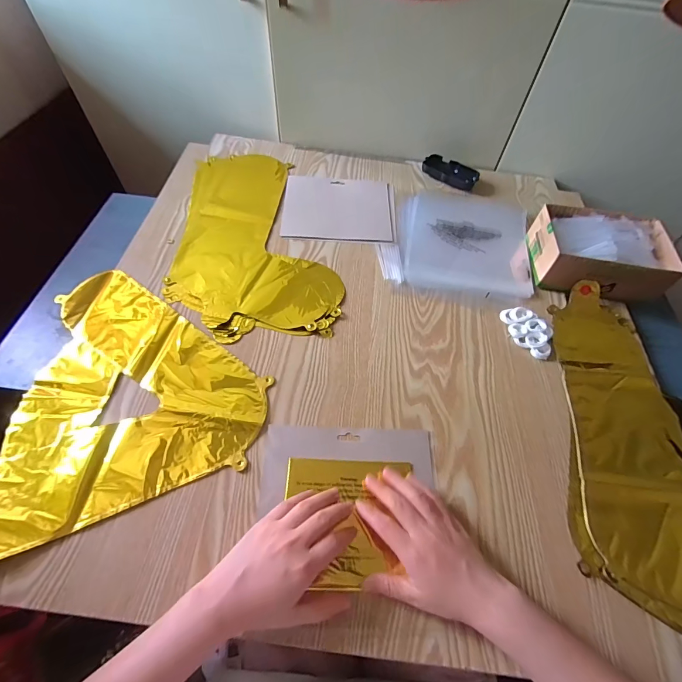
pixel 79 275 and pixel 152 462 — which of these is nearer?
pixel 152 462

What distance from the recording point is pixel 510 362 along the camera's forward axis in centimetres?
50.1

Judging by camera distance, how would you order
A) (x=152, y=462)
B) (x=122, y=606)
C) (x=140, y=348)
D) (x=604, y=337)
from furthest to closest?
(x=604, y=337), (x=140, y=348), (x=152, y=462), (x=122, y=606)

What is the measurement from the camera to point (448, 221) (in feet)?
2.131

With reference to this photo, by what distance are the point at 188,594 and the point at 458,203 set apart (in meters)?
0.707

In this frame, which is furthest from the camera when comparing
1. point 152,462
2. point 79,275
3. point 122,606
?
point 79,275

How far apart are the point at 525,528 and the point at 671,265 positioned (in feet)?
1.514

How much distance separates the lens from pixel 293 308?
525 mm

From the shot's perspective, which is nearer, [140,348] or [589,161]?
[140,348]

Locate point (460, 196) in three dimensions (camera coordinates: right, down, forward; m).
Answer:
(0.237, -0.287, 0.711)

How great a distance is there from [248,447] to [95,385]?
212 mm

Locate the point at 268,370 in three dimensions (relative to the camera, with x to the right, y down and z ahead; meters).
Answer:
(-0.097, 0.039, 0.475)

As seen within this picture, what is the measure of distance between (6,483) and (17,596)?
0.113m

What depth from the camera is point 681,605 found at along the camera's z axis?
1.169 ft

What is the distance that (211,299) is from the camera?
528mm

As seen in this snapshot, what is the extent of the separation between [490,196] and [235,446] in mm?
659

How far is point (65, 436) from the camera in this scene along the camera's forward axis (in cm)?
40.9

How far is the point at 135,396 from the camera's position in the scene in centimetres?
44.1

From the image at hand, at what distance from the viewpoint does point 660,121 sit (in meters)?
0.801

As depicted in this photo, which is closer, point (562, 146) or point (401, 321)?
point (401, 321)

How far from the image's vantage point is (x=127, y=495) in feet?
1.249

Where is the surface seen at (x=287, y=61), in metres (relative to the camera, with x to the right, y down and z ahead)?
(-0.098, -0.509, 0.650)

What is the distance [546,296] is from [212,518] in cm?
56.4
